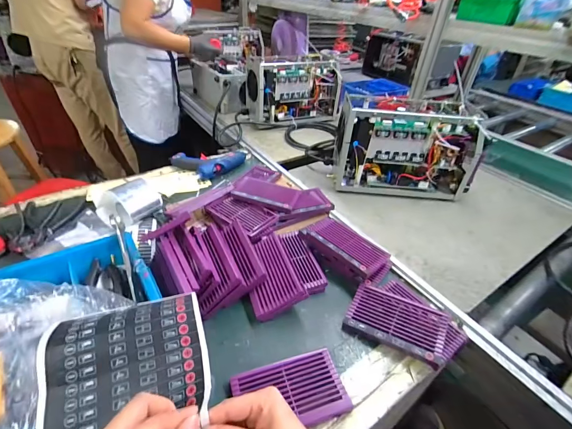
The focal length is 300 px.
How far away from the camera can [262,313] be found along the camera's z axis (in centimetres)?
49.2

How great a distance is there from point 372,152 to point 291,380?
0.597m

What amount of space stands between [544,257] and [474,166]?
278 millimetres

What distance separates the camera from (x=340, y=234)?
623 mm

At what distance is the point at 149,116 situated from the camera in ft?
4.322

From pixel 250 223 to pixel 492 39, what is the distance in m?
1.187

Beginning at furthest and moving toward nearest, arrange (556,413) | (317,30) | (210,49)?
(317,30) → (210,49) → (556,413)

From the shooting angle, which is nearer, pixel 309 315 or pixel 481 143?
pixel 309 315

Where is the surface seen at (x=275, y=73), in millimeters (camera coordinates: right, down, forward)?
(-39, -519, 1105)

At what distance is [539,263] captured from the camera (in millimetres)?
726

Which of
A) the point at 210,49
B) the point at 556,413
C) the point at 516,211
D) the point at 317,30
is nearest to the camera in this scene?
the point at 556,413

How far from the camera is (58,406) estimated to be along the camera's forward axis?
0.310 metres

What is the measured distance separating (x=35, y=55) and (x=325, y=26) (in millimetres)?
1994

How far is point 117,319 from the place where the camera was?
0.365 metres

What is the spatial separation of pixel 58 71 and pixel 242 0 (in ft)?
3.936

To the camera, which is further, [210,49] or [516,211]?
[210,49]

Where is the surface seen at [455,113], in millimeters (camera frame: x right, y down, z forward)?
(439, -263, 777)

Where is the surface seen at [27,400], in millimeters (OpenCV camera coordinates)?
(-268, 194, 311)

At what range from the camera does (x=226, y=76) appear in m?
1.289

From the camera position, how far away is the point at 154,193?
69.2 cm

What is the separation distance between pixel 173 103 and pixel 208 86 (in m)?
0.193

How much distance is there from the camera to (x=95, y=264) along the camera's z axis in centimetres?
51.2

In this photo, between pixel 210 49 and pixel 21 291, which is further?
pixel 210 49
